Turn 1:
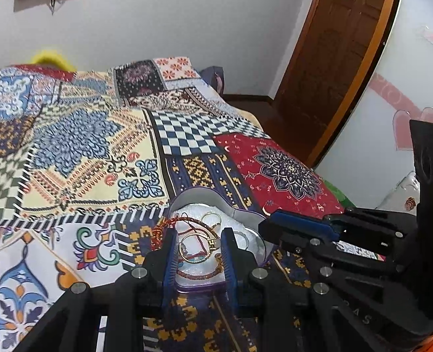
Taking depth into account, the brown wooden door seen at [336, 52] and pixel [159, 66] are 1.59 m apart.
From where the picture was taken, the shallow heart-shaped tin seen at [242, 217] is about 0.19 m away.
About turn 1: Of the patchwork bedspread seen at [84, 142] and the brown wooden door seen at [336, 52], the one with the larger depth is the brown wooden door.
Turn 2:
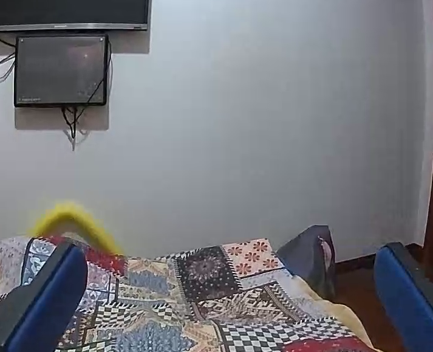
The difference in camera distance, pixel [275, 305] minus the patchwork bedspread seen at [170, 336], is 0.24 m.
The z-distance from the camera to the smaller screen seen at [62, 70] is 1.35 m.
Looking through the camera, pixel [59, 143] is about 1.47 m away.
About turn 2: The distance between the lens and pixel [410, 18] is 1.90 m.
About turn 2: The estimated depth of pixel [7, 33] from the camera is 1.31 m.
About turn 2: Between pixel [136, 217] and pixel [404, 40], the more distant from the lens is pixel [404, 40].
